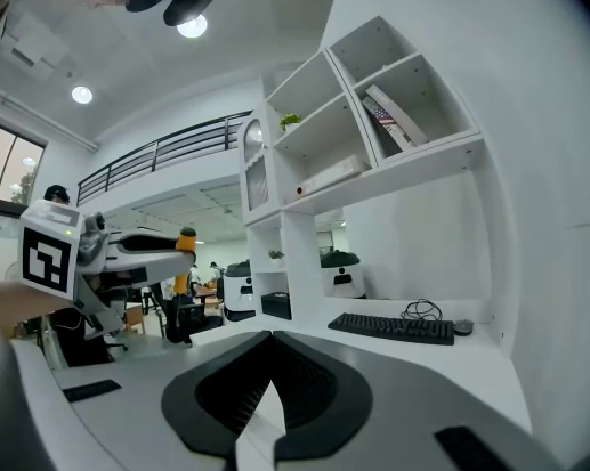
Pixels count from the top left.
> What's the depth to the keyboard located at <393, 327>?
1) 0.28m
2) 0.50m
3) 0.88m
4) 1.56m
2)
> Where along the depth axis is pixel <418, 173>, counting from the camera?
1) 0.23m
2) 0.47m
3) 0.94m
4) 0.11m
2)
> If I'm looking through this camera, how far away is pixel <175, 303>?
1) 1.36m
2) 0.73m
3) 2.54m
1)
> Ranking pixel <119, 217> and pixel <204, 233> by distance from the camera, which comes out farther?
1) pixel <119, 217>
2) pixel <204, 233>
2)
> Guess how far pixel <137, 313> is from the lens.
1) 4.04m
2) 2.08m
2)
> Report the depth value at pixel <213, 334>.
1) 0.30m
2) 0.62m
2)
> So how far away from us is pixel <195, 151> in this picture?
1) 4.97m
2) 2.52m
3) 9.83m
2)
